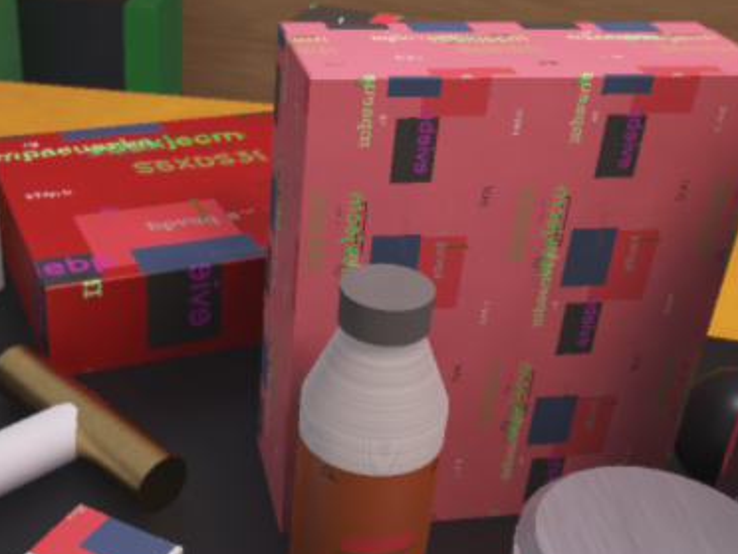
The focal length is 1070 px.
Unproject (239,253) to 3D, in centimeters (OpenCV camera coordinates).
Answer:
(-6.5, -1.2, 53.4)

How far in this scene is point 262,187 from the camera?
60.5 centimetres

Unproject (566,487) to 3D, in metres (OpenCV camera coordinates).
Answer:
(0.055, 0.059, 0.305)

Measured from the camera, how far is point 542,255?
396 mm

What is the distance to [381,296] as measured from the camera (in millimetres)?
332

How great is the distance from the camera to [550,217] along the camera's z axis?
38.9 cm

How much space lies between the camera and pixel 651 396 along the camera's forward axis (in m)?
0.443

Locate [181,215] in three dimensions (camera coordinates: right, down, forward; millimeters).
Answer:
(-100, -33, 565)

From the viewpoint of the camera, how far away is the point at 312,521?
0.362m

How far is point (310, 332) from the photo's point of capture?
0.388 meters

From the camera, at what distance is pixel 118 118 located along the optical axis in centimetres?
82.8

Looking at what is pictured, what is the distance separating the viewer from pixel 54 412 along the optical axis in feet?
1.471
